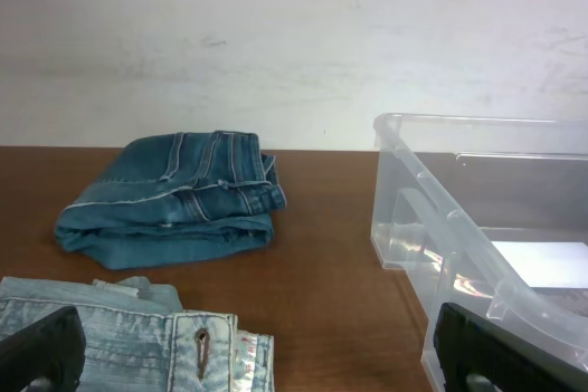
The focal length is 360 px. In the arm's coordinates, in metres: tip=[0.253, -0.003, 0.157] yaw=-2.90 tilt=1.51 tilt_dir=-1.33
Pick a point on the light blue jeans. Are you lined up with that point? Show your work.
Light blue jeans: pixel (141, 330)
Spot straight below the gripper: below the picture
Offset right in the picture ≈ -0.076 m
Offset up in the picture ≈ 0.099 m
Picture right, in the arm's axes = (cos(yaw), sin(yaw)) = (cos(-2.90), sin(-2.90)) = (-0.971, -0.239)
Picture up, in the arm's axes = (-sin(yaw), cos(yaw)) = (0.239, -0.971)
Move = offset right × picture right + offset up × picture up = -0.076 × (-0.971, -0.239) + 0.099 × (0.239, -0.971) = (0.097, -0.078) m
Target = tip + move = (0.253, -0.003) + (0.097, -0.078) = (0.350, -0.081) m
Length of the move = √(0.097² + (-0.078)²) = 0.124 m
Lined up (within 0.02 m)? 0.124 ≥ 0.02, so no
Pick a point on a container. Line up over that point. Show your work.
Container: pixel (491, 180)
Spot straight below the gripper: below the picture
Offset right in the picture ≈ 0.256 m
Offset up in the picture ≈ 0.291 m
Picture right, in the arm's axes = (cos(yaw), sin(yaw)) = (cos(-2.90), sin(-2.90)) = (-0.971, -0.239)
Picture up, in the arm's axes = (-sin(yaw), cos(yaw)) = (0.239, -0.971)
Move = offset right × picture right + offset up × picture up = 0.256 × (-0.971, -0.239) + 0.291 × (0.239, -0.971) = (-0.179, -0.344) m
Target = tip + move = (0.253, -0.003) + (-0.179, -0.344) = (0.074, -0.347) m
Length of the move = √((-0.179)² + (-0.344)²) = 0.388 m
Lined up to begin with (within 0.02 m)? 0.388 ≥ 0.02, so no
